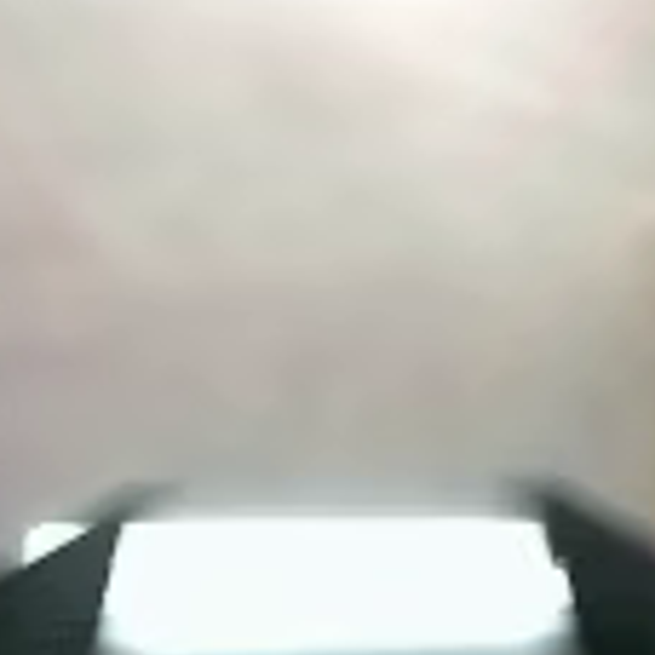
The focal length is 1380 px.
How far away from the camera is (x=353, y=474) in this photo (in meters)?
0.47

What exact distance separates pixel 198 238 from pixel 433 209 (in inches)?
3.73

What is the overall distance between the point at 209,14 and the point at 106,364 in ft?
0.48

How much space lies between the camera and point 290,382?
1.556 ft

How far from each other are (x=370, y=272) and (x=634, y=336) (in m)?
0.11

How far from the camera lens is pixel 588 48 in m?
0.58

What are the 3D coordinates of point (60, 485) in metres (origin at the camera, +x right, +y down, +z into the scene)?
(-0.084, 0.050, 0.433)

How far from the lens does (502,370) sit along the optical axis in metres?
0.51

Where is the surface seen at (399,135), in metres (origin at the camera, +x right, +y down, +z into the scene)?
(0.028, -0.074, 0.529)

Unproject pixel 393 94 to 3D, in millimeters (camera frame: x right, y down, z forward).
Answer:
(26, -91, 536)

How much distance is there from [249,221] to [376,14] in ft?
0.38

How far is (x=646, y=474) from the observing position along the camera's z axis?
518 mm

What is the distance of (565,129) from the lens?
55.7cm

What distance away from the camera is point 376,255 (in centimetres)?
50.4

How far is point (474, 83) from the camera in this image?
1.798 ft

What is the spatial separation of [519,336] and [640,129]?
118 millimetres

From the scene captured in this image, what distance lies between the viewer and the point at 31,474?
0.43m

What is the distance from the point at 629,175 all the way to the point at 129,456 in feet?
0.80
